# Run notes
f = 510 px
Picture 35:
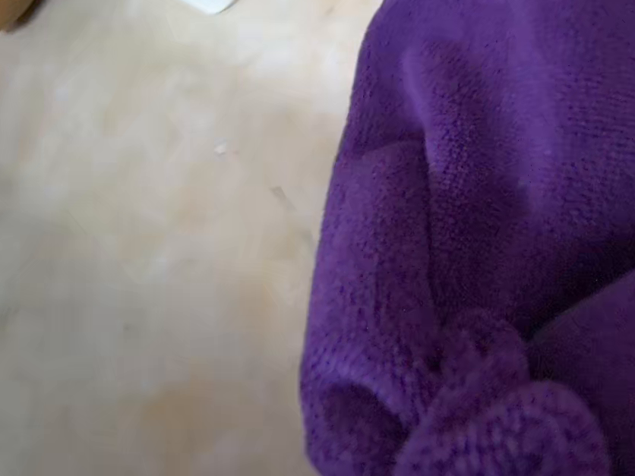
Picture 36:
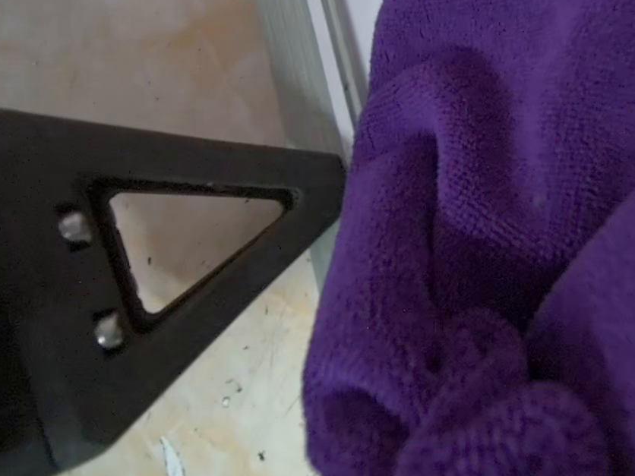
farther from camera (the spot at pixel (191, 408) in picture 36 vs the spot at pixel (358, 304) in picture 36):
spot at pixel (191, 408) in picture 36
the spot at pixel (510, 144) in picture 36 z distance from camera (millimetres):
107
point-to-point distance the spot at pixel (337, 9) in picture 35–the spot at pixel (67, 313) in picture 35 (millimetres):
197
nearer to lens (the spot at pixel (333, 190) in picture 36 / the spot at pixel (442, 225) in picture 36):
spot at pixel (442, 225) in picture 36
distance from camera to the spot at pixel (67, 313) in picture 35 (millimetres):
300
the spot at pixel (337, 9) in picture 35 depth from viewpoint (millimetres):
200
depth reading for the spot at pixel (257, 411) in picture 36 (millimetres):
197
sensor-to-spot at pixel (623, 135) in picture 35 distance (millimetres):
93
